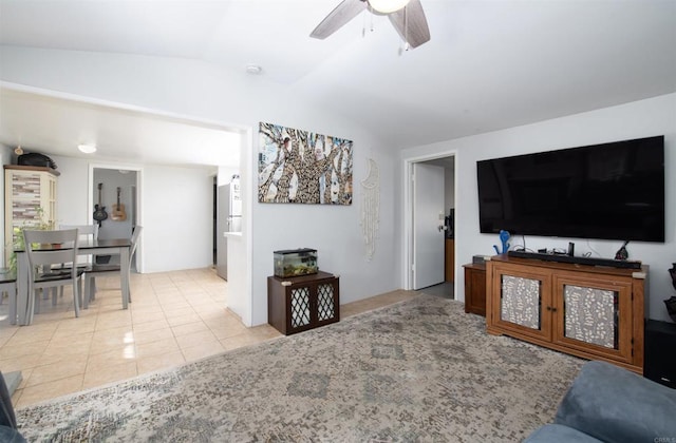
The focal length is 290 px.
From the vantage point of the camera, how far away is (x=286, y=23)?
2.14 meters

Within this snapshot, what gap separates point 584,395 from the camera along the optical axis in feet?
3.78

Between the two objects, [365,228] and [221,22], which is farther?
[365,228]

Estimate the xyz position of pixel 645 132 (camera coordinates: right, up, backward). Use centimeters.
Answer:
(270, 78, -257)

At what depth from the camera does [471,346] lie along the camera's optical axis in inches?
103

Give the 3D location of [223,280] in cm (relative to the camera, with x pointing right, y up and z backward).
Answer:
(-208, -107, -532)

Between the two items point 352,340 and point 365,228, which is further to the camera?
point 365,228

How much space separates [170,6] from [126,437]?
2533 millimetres

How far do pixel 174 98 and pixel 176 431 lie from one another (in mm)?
2546

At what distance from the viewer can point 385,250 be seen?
437 centimetres

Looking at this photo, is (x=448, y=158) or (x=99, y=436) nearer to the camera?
(x=99, y=436)

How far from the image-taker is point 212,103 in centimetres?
283

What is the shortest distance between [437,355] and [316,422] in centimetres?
121

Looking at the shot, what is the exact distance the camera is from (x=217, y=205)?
623 centimetres

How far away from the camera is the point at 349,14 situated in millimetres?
1588

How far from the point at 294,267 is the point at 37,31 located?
2.58 metres

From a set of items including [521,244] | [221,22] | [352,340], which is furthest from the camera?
[521,244]

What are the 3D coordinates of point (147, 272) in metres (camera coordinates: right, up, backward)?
(-3.83, -1.03, -5.88)

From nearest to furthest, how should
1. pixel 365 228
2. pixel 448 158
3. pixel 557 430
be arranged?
pixel 557 430, pixel 365 228, pixel 448 158

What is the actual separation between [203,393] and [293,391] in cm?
58

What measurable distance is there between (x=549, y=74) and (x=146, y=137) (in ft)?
15.3

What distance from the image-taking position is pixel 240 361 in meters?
2.34

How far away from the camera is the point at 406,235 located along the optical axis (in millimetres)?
4512
